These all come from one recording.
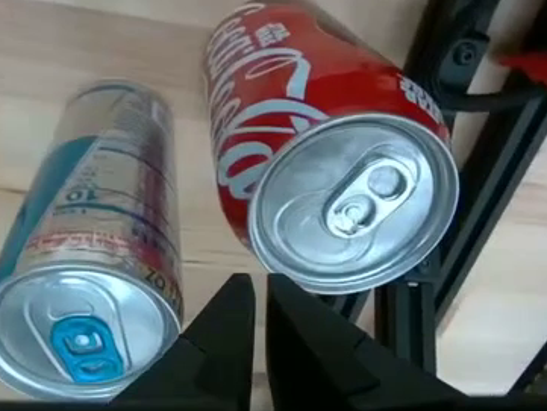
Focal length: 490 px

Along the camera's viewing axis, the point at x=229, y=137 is 5.2 inches out.
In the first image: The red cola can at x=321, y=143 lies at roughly 4.7 inches from the camera.
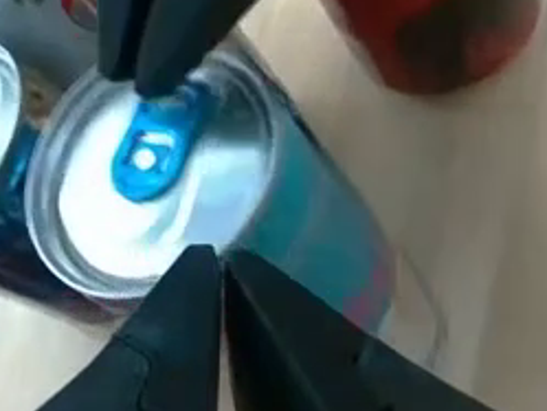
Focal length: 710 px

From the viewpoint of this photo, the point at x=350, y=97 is 10.7 inches away.
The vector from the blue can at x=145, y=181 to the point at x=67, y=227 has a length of 0.7 inches.
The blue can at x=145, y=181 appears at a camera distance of 4.8 inches.
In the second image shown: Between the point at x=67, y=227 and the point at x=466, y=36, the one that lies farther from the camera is the point at x=466, y=36.
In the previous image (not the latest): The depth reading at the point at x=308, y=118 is 4.6 inches.
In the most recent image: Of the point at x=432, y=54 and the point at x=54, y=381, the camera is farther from the point at x=54, y=381.
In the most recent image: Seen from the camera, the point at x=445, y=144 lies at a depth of 9.9 inches.
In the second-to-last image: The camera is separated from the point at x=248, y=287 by 3.8 inches.
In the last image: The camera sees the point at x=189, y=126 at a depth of 4.8 inches.
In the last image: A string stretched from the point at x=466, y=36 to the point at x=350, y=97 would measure 2.3 inches.
